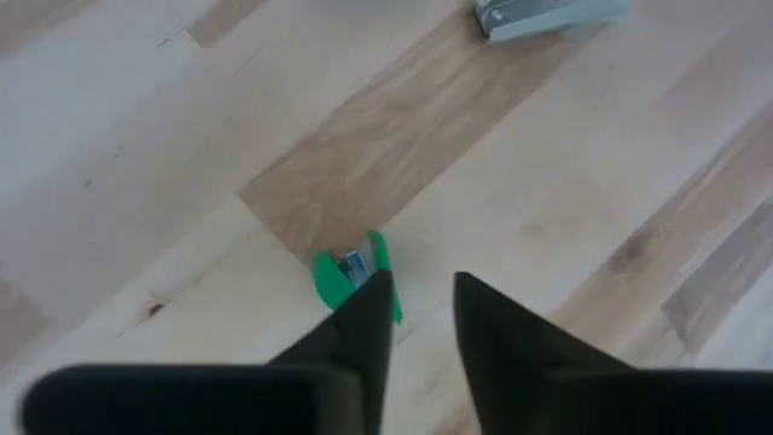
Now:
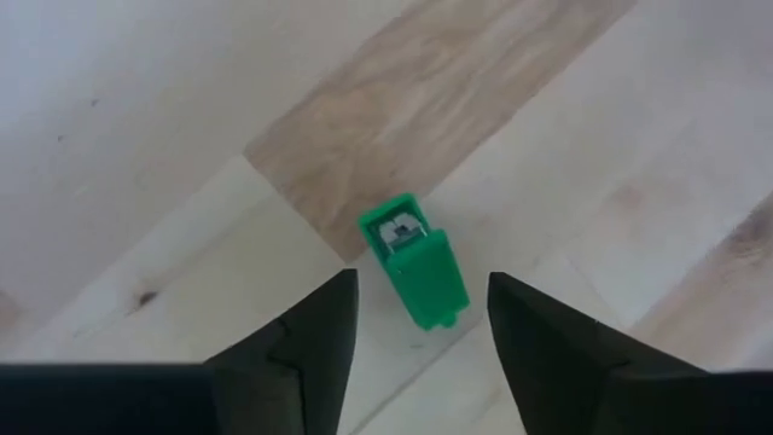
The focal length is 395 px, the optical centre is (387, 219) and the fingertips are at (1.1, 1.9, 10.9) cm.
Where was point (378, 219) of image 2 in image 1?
[343, 246]
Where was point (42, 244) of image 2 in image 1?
[70, 266]
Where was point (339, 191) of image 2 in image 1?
[313, 223]
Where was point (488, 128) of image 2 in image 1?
[428, 177]
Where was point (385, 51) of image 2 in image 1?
[350, 116]
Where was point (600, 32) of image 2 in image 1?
[515, 104]
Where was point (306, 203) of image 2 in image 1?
[286, 233]
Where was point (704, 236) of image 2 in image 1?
[591, 258]
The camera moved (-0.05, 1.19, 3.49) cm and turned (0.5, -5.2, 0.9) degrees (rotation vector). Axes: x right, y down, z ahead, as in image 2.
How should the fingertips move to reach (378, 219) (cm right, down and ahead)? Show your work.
In image 1: (343, 246)
Lens distortion: small
With the camera's turn undone = (343, 246) rotated by (-0.5, 5.2, -0.9) degrees = (379, 250)
Parallax in y = 250 - 219 = 31 px
Pixels from centre = 250 - 219 = 31 px
Depth = (focal length × move down - pixels from centre × move ahead) / parallax = (395 × 1.19 - 31 × 3.49) / 31 = (470.05 - 108.19) / 31 = 361.86 / 31 = 11.7 cm
Right of the camera = (x - centre x) × depth / focal length = (378 - 387) × 11.7 / 395 = -0.3 cm
Down from the camera = (y - centre y) × depth / focal length = (219 - 219) × 11.7 / 395 = 0.0 cm
From the fingertips = (right, down, depth) - fingertips = (-0.3, 0.0, 11.7) - (1.1, 1.9, 10.9) = (-1.4, -1.9, 0.8) cm
Would closing now pinch that exact spot? maybe
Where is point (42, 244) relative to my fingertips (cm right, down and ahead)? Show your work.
In image 1: (70, 266)
Lens distortion: small
With the camera's turn undone = (70, 266) rotated by (-0.5, 5.2, -0.9) degrees = (126, 271)
Parallax in x = 126 - 42 = 84 px
Pixels from centre = 126 - 387 = -261 px
Depth = (focal length × move right - pixels from centre × move ahead) / parallax = (395 × (-0.05) - (-261) × 3.49) / 84 = (-19.75 - (-910.89)) / 84 = 891.14 / 84 = 10.6 cm
Right of the camera = (x - centre x) × depth / focal length = (42 - 387) × 10.6 / 395 = -9.3 cm
Down from the camera = (y - centre y) × depth / focal length = (244 - 219) × 10.6 / 395 = 0.7 cm
From the fingertips = (right, down, depth) - fingertips = (-9.3, 0.7, 10.6) - (1.1, 1.9, 10.9) = (-10.4, -1.2, -0.3) cm
Would closing now pinch that exact spot? no
